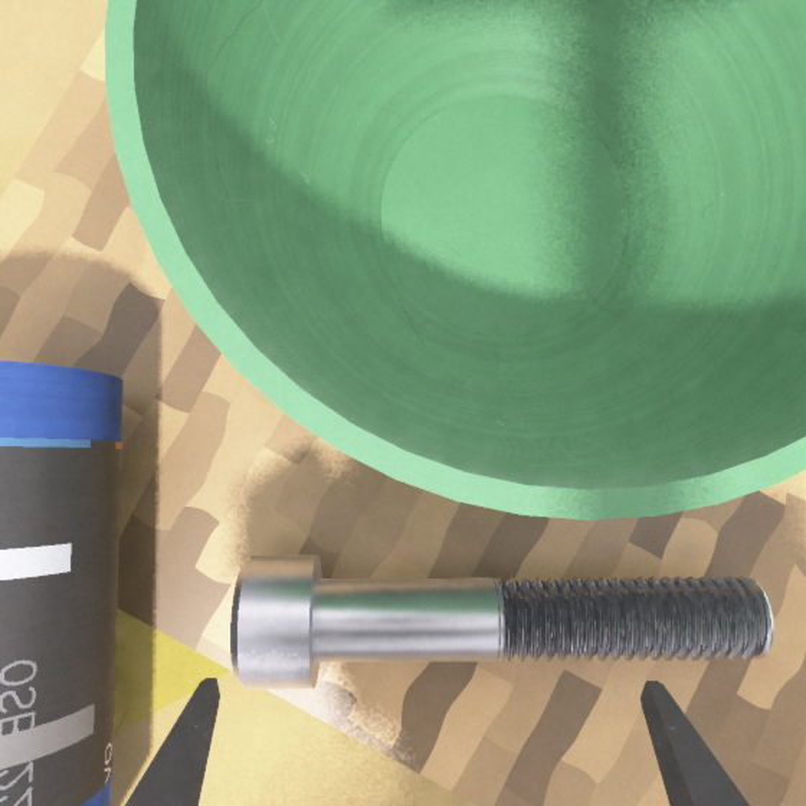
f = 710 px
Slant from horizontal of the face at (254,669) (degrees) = 32
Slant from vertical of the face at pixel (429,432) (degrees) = 22
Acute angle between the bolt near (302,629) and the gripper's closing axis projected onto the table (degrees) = 1
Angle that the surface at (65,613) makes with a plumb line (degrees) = 25
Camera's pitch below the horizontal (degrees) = 85
